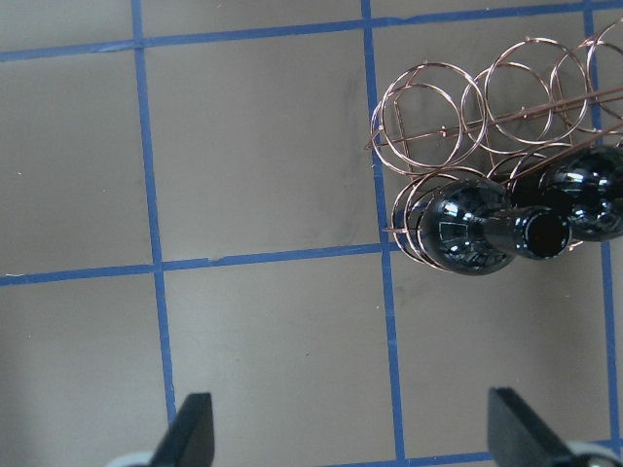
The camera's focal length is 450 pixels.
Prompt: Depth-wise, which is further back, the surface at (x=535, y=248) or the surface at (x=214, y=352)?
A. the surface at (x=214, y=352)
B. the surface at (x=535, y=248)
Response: A

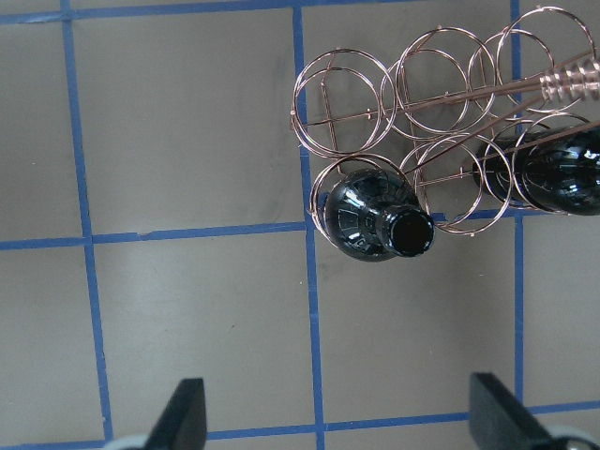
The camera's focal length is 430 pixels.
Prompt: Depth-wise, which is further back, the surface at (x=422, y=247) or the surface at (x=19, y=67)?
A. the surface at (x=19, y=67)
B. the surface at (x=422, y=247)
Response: A

